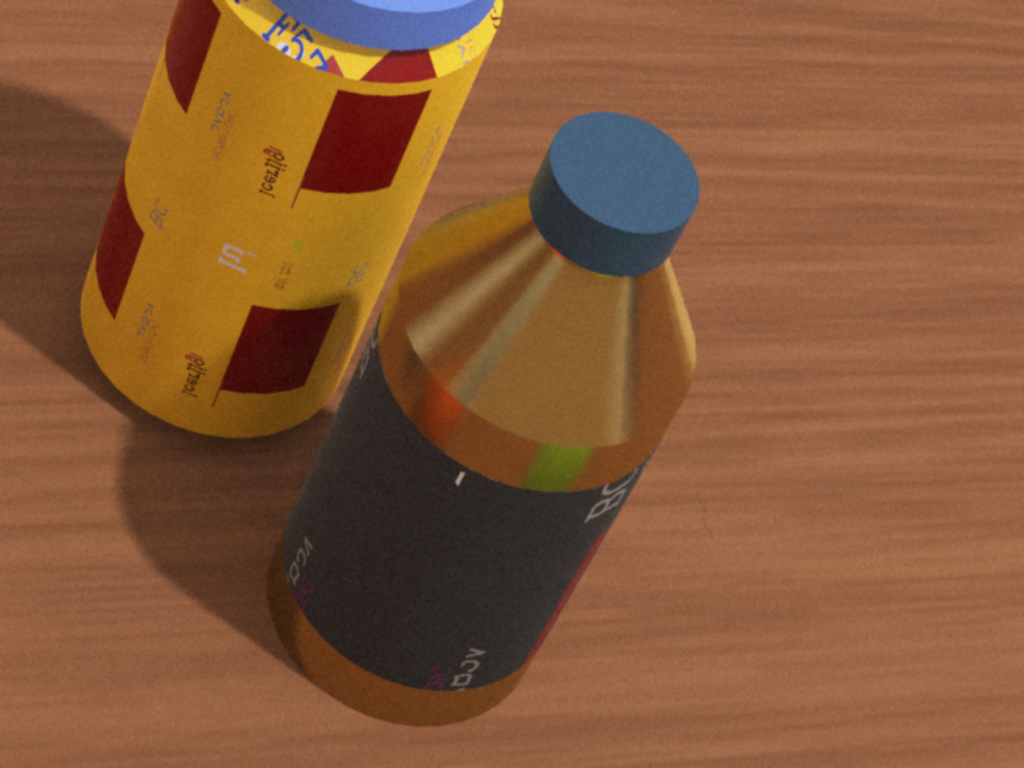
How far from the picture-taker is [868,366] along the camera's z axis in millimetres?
812

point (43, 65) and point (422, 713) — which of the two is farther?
point (43, 65)

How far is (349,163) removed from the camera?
65.7 centimetres

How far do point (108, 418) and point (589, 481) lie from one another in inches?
5.52

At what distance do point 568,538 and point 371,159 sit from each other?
0.286 ft

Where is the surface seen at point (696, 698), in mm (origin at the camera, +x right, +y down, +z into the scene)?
(42, 71, 732)

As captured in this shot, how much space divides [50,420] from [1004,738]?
9.16 inches

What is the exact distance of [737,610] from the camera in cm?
75.1

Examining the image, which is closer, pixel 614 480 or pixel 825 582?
pixel 614 480

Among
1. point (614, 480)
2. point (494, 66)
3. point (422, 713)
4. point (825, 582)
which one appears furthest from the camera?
point (494, 66)

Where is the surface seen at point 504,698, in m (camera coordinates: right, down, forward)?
(-0.002, 0.070, 0.715)

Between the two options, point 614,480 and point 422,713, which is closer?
point 614,480

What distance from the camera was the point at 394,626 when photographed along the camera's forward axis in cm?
67.6

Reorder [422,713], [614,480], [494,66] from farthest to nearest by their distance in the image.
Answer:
1. [494,66]
2. [422,713]
3. [614,480]

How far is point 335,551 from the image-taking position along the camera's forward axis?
0.675m

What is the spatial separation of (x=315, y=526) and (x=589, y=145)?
11.7 centimetres

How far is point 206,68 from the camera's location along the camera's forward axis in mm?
652

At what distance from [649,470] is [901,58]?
0.178m

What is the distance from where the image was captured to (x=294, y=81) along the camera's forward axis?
2.098ft

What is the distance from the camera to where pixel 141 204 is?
69.1 cm

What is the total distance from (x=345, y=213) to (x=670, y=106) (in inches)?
7.70

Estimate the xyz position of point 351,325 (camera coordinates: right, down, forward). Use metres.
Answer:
(-0.036, -0.013, 0.714)

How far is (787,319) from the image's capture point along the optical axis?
32.01 inches
